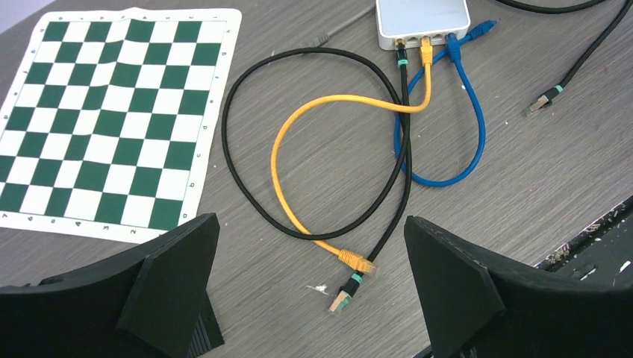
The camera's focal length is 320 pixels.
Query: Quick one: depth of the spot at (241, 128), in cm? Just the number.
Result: 39.5
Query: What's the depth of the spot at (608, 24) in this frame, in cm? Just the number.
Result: 36.7
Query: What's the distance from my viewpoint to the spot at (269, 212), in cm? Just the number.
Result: 36.0
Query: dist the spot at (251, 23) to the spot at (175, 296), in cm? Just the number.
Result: 42.2
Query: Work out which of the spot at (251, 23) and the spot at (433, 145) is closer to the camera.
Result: spot at (433, 145)
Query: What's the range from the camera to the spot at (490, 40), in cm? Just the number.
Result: 38.2
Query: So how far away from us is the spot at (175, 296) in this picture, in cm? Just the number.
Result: 10.3
